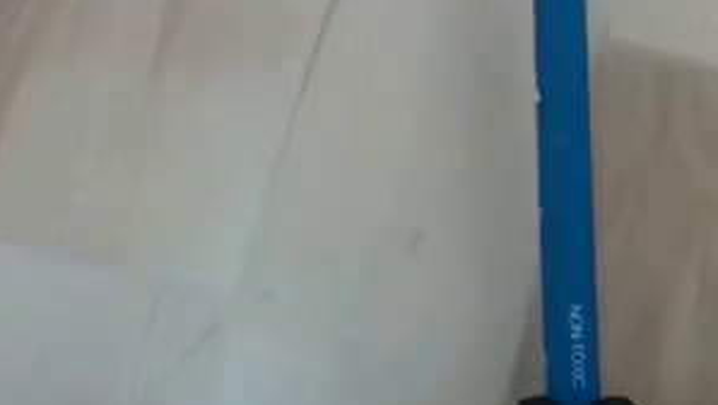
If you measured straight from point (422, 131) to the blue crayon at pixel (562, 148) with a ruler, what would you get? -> approx. 2.4 centimetres
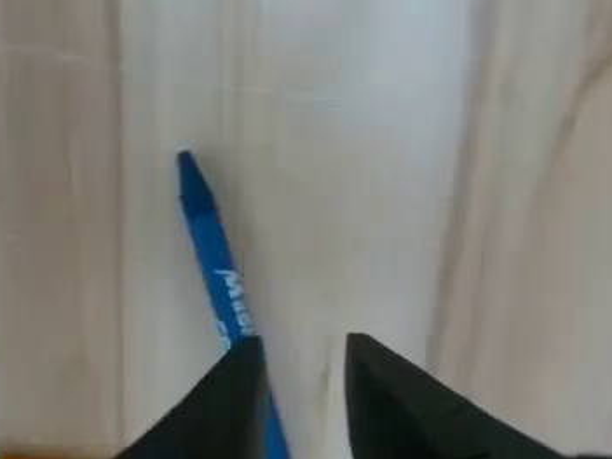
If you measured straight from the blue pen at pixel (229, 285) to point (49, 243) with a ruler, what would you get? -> approx. 4.4 centimetres
